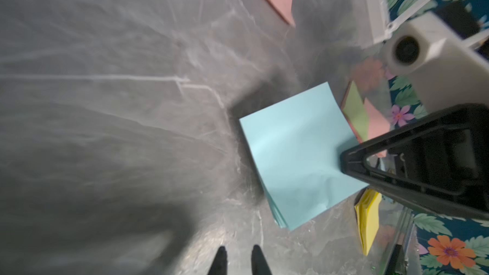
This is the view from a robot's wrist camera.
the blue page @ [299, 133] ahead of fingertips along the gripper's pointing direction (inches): 3
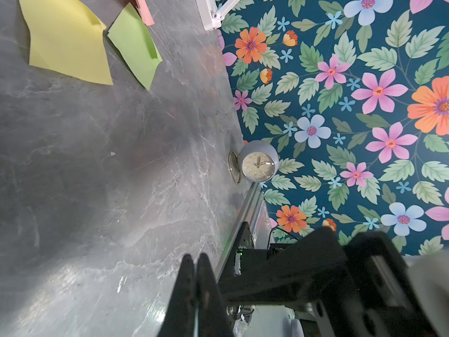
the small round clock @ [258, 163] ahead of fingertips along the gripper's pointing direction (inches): 14
